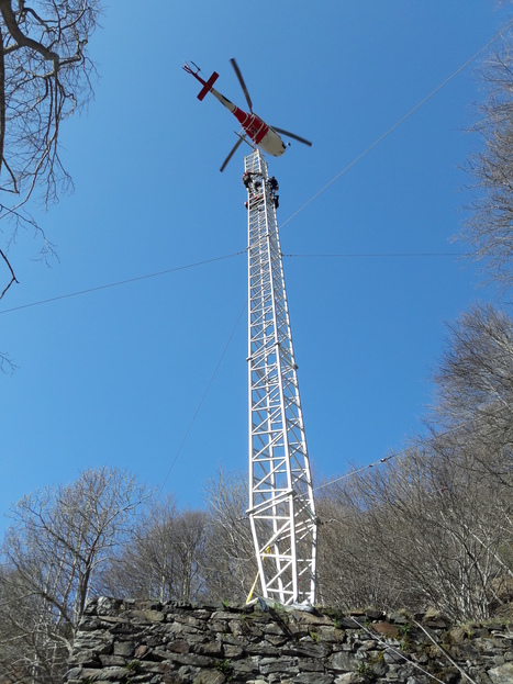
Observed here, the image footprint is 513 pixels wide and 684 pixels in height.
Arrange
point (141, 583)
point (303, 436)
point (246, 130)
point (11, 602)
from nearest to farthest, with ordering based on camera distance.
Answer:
point (303, 436) < point (11, 602) < point (246, 130) < point (141, 583)

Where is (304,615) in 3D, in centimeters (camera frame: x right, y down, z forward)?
(48, 271, 470)

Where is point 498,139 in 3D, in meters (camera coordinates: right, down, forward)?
(3.53, -2.96, 6.95)

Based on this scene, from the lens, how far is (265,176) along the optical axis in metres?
13.5

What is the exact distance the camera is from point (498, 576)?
9984mm

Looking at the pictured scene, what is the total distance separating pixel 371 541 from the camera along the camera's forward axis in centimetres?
1095

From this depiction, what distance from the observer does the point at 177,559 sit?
18.5 m

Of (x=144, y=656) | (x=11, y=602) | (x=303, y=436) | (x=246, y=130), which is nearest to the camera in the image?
(x=144, y=656)

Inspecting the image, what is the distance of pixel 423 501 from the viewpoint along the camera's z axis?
966cm

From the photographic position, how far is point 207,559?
18.6 meters

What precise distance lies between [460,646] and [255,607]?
2.05 m

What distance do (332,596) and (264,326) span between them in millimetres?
7244

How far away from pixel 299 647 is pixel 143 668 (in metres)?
1.41

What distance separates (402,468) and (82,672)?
30.8ft

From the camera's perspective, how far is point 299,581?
303 inches

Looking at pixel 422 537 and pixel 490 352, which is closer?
pixel 422 537

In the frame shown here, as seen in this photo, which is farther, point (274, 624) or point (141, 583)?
point (141, 583)

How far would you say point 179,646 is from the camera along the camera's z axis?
4277mm

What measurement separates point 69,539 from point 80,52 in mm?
12861

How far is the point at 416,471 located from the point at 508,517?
2503 millimetres

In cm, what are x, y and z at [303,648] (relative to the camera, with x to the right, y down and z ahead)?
(44, 285, 441)

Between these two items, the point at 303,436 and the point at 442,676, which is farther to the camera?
the point at 303,436

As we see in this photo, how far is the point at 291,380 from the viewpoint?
9.30 meters
